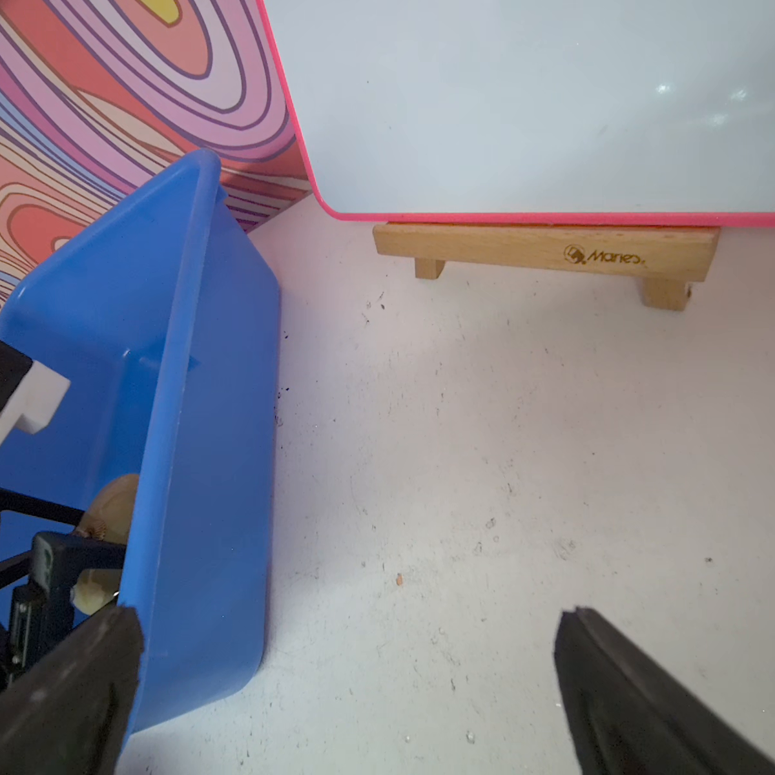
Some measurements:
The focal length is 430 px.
Query: What two moves in the plane at right angles to the fingers would put the TCP in line with the wooden stand near (658, 254)?
Result: 0.142 m to the right / 0.048 m up
Query: Ignoring left-right and up-down, how far ahead of the fingers along the gripper's axis is the wooden stand near (658, 254)?
Result: 0.150 m
